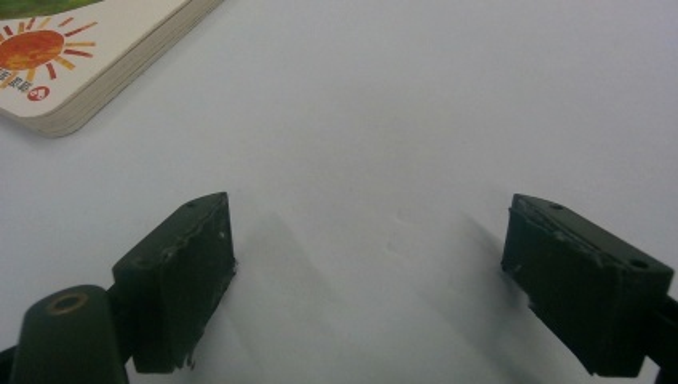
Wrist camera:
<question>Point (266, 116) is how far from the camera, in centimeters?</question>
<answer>12.9 cm.</answer>
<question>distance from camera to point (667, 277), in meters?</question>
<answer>0.057 m.</answer>
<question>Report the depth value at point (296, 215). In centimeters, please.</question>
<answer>11.0 cm.</answer>
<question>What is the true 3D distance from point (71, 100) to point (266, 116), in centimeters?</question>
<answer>6.6 cm.</answer>
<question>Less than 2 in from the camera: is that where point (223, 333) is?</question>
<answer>No.</answer>
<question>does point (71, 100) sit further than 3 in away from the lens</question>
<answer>Yes.</answer>
